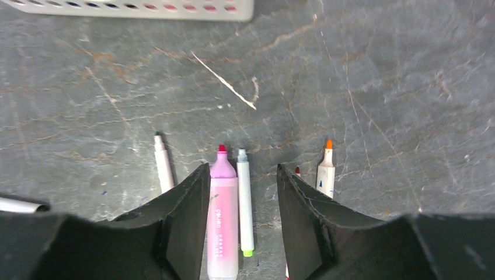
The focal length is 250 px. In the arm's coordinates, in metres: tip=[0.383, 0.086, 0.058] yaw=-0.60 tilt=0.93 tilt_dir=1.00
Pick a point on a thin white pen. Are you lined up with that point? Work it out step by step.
Thin white pen: pixel (245, 198)
Where the gripper would land if it went straight down: (246, 165)
Gap right in the image ≈ -0.001 m
Gap up in the image ≈ -0.025 m
Image right, in the arm's axes = (cos(yaw), sin(yaw)) = (cos(-0.60), sin(-0.60)) = (0.825, -0.565)
Image up, in the arm's axes = (-sin(yaw), cos(yaw)) = (0.565, 0.825)
Move = gap right × image right + gap up × image up = -0.001 × (0.825, -0.565) + (-0.025) × (0.565, 0.825) = (-0.015, -0.020) m
Target = tip + move = (0.383, 0.086) + (-0.015, -0.020) = (0.368, 0.066) m
Length of the move = √((-0.015)² + (-0.020)²) = 0.025 m
Lined up (within 0.02 m)? 0.025 ≥ 0.02, so no
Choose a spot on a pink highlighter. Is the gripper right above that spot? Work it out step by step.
Pink highlighter: pixel (223, 216)
Where the gripper would land if it went straight down: (246, 165)
Gap right in the image ≈ -0.017 m
Gap up in the image ≈ -0.037 m
Image right, in the arm's axes = (cos(yaw), sin(yaw)) = (cos(-0.60), sin(-0.60)) = (0.825, -0.565)
Image up, in the arm's axes = (-sin(yaw), cos(yaw)) = (0.565, 0.825)
Move = gap right × image right + gap up × image up = -0.017 × (0.825, -0.565) + (-0.037) × (0.565, 0.825) = (-0.035, -0.021) m
Target = tip + move = (0.383, 0.086) + (-0.035, -0.021) = (0.348, 0.065) m
Length of the move = √((-0.035)² + (-0.021)²) = 0.041 m
Lined up (within 0.02 m)? 0.041 ≥ 0.02, so no
